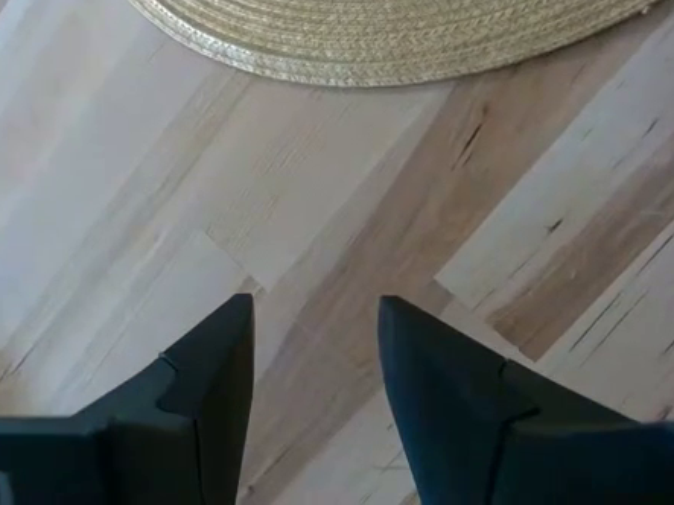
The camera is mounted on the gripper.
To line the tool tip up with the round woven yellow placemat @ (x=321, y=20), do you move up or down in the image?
Up.
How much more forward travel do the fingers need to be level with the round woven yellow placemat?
0.124m.
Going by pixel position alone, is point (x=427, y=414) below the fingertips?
Yes.
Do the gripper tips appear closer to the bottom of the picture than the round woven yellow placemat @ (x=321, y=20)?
Yes.
